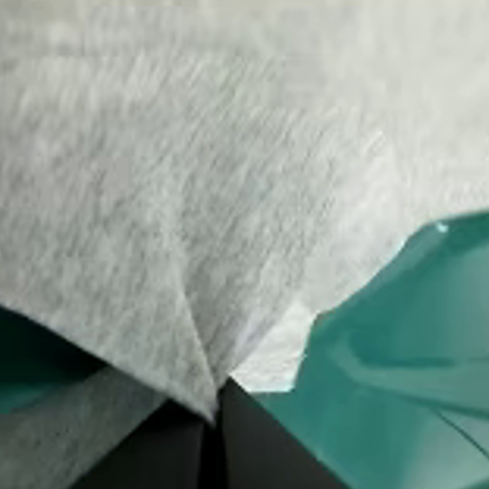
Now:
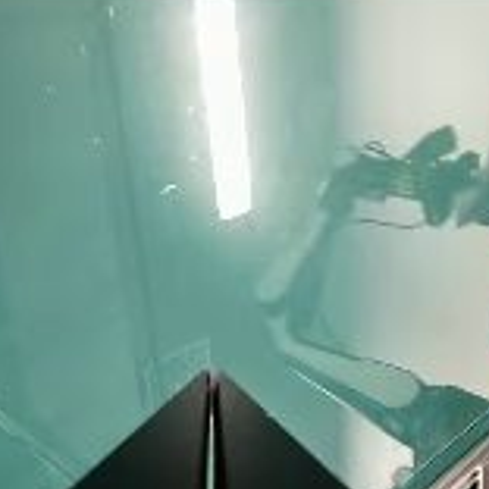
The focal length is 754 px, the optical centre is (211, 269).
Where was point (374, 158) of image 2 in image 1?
out of view
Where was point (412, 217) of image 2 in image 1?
out of view
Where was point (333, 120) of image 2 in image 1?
out of view
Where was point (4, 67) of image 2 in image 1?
out of view
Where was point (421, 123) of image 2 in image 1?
out of view
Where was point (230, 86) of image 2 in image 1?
out of view
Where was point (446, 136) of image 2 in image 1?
out of view
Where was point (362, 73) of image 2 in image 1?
out of view
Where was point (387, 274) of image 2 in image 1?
out of view
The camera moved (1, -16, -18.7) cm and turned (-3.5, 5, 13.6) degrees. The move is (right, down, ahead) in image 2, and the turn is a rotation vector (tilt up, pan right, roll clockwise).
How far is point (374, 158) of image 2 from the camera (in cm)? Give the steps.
In image 1: out of view, so can't triangulate
Depth ~ 49.3 cm
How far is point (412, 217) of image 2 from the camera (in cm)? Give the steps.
In image 1: out of view, so can't triangulate
Depth ~ 53.8 cm
